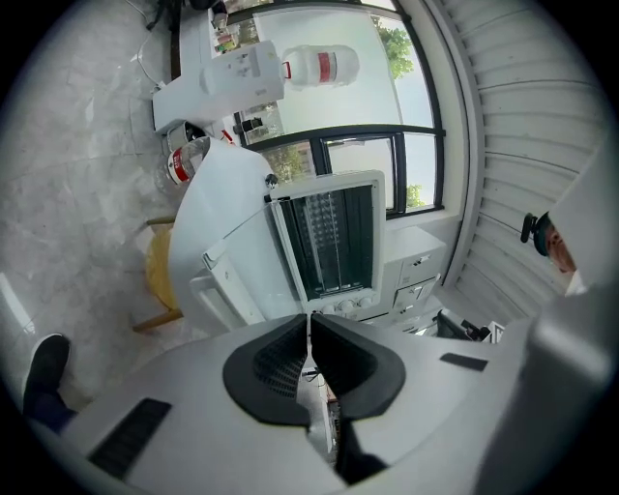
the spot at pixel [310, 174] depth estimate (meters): 1.4
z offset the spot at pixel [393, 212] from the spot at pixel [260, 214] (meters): 1.3
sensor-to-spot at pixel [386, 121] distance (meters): 1.1
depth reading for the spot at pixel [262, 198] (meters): 0.3
